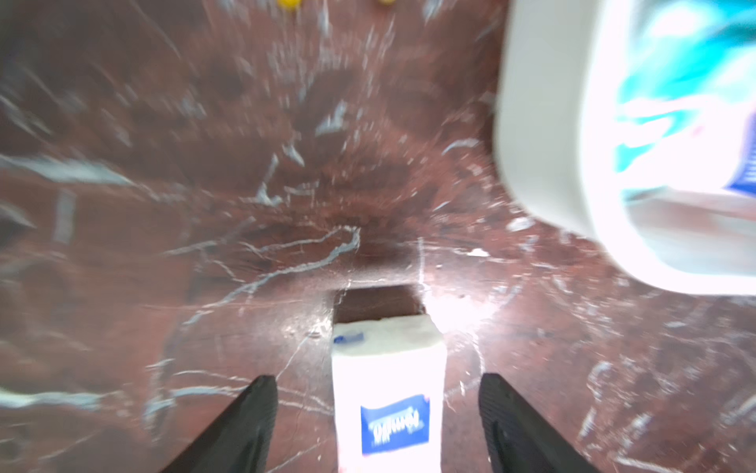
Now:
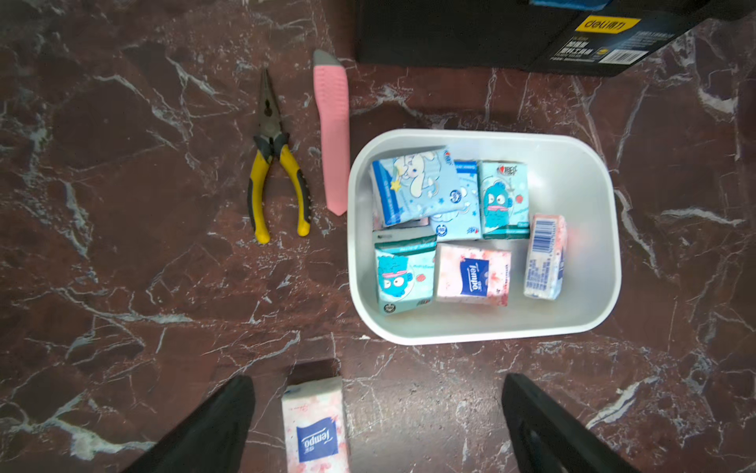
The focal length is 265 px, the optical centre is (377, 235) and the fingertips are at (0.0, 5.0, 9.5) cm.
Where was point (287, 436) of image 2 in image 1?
[338, 412]
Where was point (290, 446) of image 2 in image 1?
[347, 431]
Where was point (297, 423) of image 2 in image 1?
[362, 401]
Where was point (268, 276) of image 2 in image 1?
[295, 99]
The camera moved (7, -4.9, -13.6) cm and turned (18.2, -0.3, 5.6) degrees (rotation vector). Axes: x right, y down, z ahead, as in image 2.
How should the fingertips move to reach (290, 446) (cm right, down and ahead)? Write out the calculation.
Same point in image 1: (347, 431)
Lens distortion: small
Without the rotation = (347, 431) rotated by (-18.2, 0.3, -5.6) degrees = (369, 612)
Shift in y = 612 - 446 = 166 px
Pixels from centre = 612 - 235 = 377 px
Depth = (focal length × move down - pixels from centre × move ahead) / shift = (265 × (-4.9) - 377 × (-13.6)) / 166 = (-1298.5 - (-5127.2)) / 166 = 3828.7 / 166 = 23.1 cm
Right of the camera ≈ -7.6 cm
Down from the camera ≈ 17.3 cm
From the fingertips = (right, down, depth) - fingertips = (-7.6, 17.3, 23.1) - (0.0, 5.0, 9.5) = (-7.6, 12.3, 13.6) cm
Would closing now pinch that exact spot? no
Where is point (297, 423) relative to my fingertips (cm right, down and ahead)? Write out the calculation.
Same point in image 1: (362, 401)
Lens distortion: small
Without the rotation = (362, 401) rotated by (-18.2, 0.3, -5.6) degrees = (385, 555)
Shift in y = 555 - 423 = 132 px
Pixels from centre = 555 - 235 = 320 px
Depth = (focal length × move down - pixels from centre × move ahead) / shift = (265 × (-4.9) - 320 × (-13.6)) / 132 = (-1298.5 - (-4352)) / 132 = 3053.5 / 132 = 23.1 cm
Right of the camera ≈ -7.0 cm
Down from the camera ≈ 15.3 cm
From the fingertips = (right, down, depth) - fingertips = (-7.0, 15.3, 23.1) - (0.0, 5.0, 9.5) = (-7.0, 10.3, 13.6) cm
Would closing now pinch that exact spot? no
